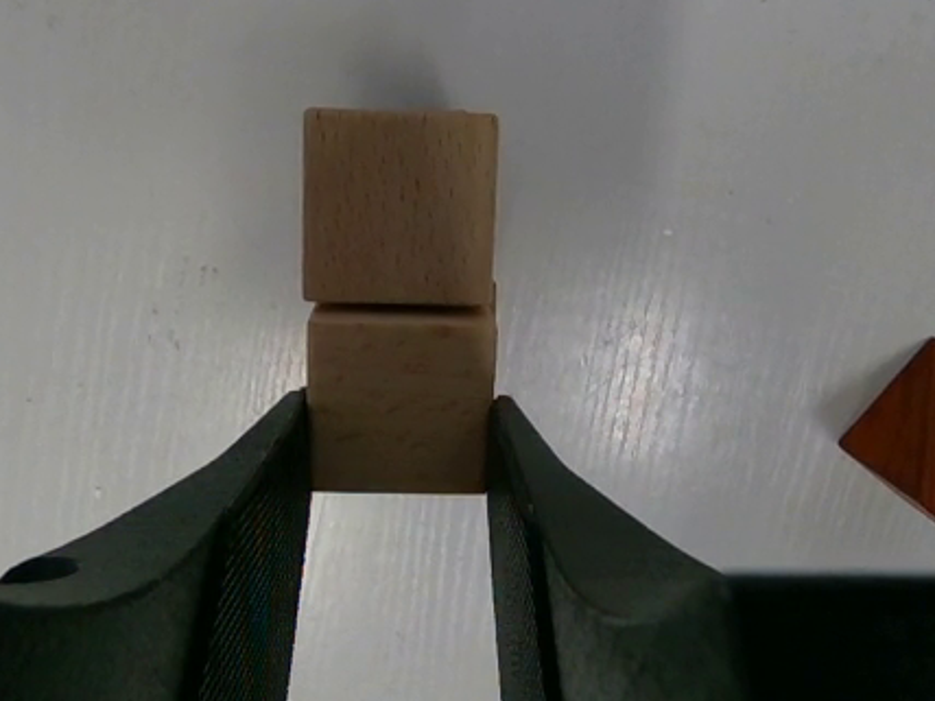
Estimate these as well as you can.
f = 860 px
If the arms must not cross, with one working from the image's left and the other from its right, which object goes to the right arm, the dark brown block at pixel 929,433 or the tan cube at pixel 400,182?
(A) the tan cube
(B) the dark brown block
(B)
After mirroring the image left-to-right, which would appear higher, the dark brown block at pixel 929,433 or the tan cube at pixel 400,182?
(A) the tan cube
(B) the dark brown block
(A)
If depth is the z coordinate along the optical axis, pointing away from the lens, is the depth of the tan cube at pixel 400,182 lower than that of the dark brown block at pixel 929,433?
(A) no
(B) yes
(B)
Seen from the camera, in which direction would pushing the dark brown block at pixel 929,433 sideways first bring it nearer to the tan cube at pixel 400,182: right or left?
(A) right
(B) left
(B)
